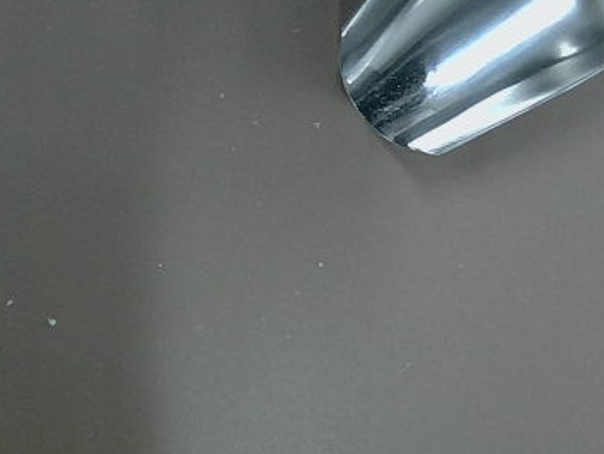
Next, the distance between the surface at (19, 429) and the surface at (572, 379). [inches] 9.8 inches
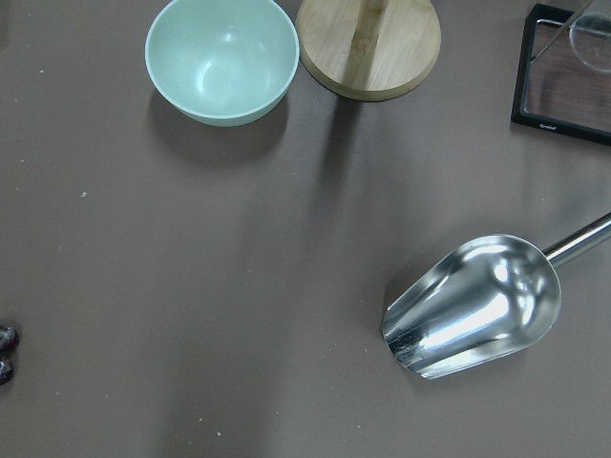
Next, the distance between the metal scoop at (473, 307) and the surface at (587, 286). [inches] 4.9 inches
